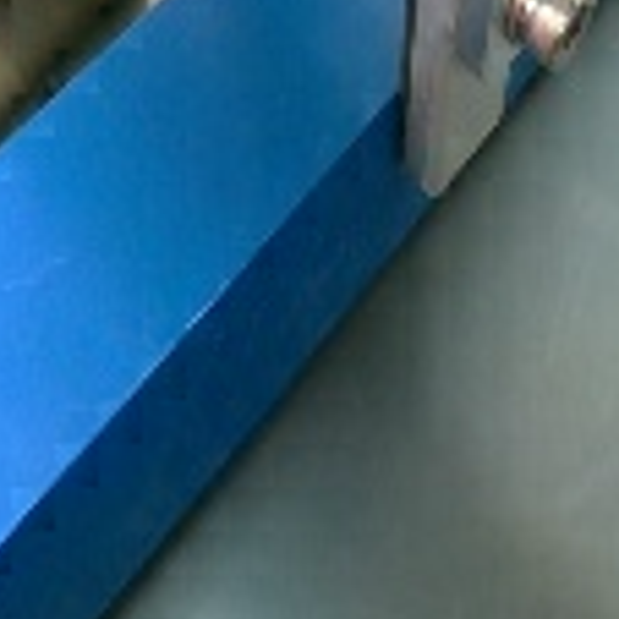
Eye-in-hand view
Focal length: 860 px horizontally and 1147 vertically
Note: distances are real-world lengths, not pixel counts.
Can you measure pixel [550, 528] to pixel [134, 46]? 9 cm
Checking: how far is pixel [90, 369] from my camera right now? 11 cm
closer one? pixel [134, 46] / pixel [550, 528] pixel [134, 46]
How far from the camera would you say pixel [325, 249] is? 13 cm
Which is the far one, pixel [430, 473] or pixel [13, 8]? pixel [13, 8]
How much distance separates the camera from pixel [610, 539]? 15 cm
